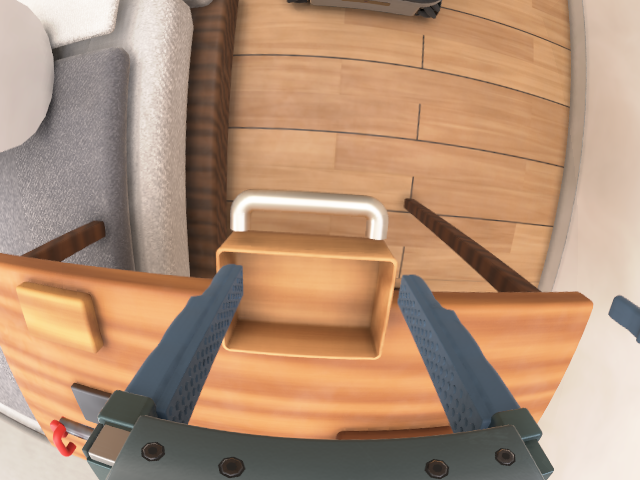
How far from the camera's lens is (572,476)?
697mm

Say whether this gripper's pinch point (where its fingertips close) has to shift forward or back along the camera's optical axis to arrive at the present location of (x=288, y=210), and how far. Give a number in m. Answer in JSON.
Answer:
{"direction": "forward", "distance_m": 0.062}

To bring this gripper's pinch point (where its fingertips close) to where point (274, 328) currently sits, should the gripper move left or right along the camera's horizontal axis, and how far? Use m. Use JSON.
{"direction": "left", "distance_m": 0.042}

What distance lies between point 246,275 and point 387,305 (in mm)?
124

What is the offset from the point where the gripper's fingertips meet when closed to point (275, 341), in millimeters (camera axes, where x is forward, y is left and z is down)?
(100, 39, 62)

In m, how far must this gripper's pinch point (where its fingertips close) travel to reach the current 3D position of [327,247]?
0.076

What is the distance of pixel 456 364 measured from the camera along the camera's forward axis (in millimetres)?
94

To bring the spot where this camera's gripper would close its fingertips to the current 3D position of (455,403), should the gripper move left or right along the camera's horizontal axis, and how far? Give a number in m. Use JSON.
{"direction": "right", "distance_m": 0.040}

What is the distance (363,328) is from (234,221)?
0.154 m

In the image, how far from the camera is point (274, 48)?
90.4cm

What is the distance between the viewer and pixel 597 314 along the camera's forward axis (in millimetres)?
801

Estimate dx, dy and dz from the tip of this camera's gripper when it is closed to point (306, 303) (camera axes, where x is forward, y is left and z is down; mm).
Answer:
(123, 13, 34)

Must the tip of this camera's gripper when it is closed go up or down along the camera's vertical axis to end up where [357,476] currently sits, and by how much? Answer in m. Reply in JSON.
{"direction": "down", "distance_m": 0.018}

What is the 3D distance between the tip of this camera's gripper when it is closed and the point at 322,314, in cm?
13.5

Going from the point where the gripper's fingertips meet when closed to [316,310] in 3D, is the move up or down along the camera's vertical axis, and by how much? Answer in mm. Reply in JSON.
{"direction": "down", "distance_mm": 41}

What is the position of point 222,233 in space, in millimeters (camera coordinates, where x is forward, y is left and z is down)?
(1007, 308, -21)

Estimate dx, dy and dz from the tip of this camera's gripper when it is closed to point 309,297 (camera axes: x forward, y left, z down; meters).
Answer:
(0.122, 0.010, 0.028)

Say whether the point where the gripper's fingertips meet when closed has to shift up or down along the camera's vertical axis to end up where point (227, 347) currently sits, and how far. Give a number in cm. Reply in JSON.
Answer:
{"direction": "down", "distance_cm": 6.4}

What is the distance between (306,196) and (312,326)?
12.9 cm

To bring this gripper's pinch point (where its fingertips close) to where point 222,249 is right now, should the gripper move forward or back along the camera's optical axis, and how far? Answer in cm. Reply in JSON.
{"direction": "forward", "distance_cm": 5.8}
